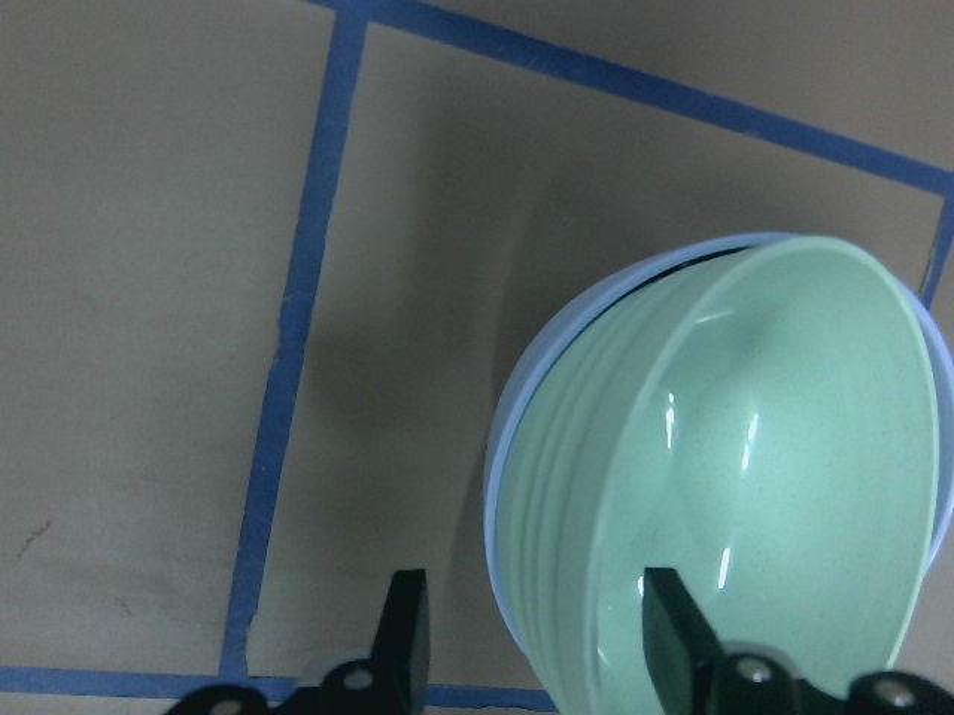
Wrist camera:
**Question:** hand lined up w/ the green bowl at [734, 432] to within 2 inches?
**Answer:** no

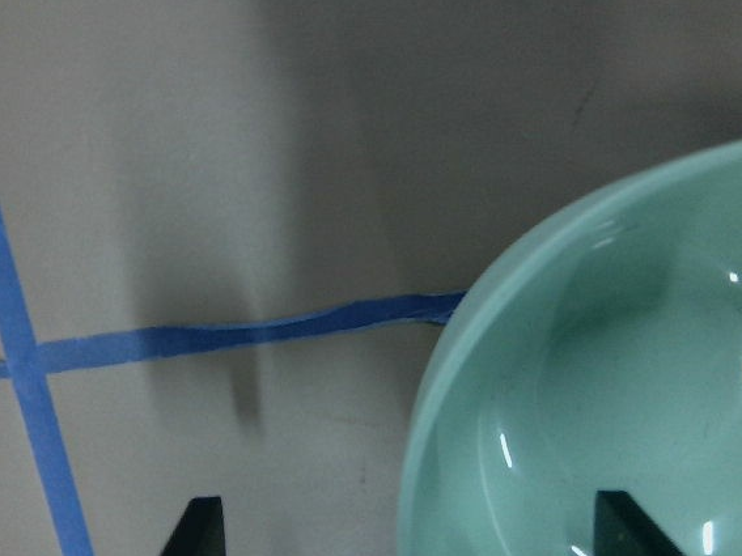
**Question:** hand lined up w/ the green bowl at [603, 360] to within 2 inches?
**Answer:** no

